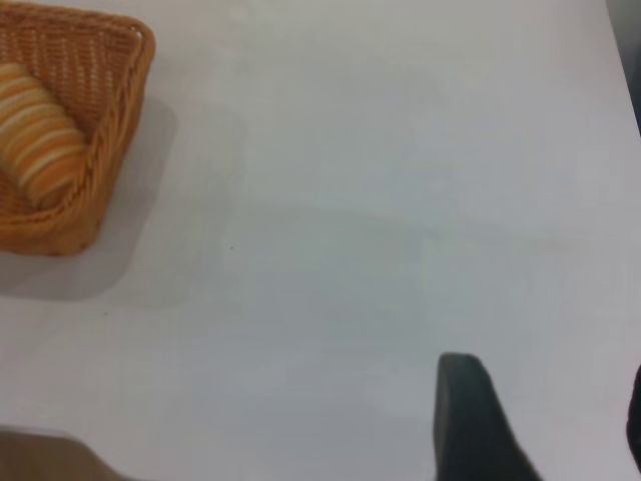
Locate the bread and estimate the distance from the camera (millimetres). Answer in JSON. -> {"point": [39, 131], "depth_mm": 448}
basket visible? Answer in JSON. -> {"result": true}
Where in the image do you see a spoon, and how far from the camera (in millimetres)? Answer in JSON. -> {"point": null, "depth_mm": null}
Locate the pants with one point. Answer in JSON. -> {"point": null}
